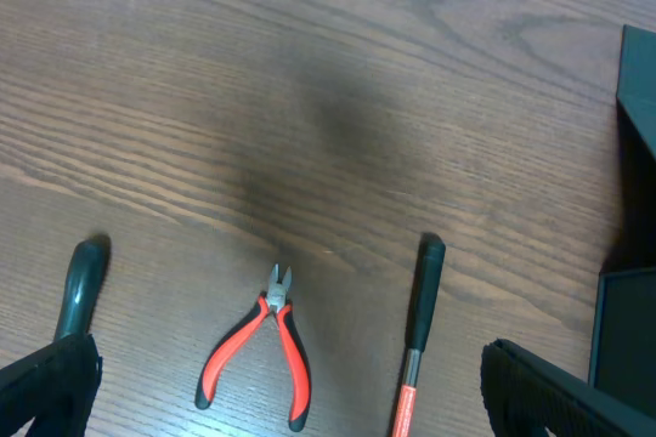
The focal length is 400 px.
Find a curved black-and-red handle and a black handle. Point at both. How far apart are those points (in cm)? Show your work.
Curved black-and-red handle: pixel (236, 338), depth ≈ 26.9 cm
Black handle: pixel (88, 266), depth ≈ 26.7 cm
Gap in the image plane ≈ 11.2 cm
Depth gap = 26.9 - 26.7 = 0.2 cm
Straight-line distance = √(gap in the image plane² + depth gap²) = √(11.2² + 0.2²) = 11.2 cm
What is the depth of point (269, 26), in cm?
34.3
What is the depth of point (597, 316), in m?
0.295
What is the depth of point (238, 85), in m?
0.327
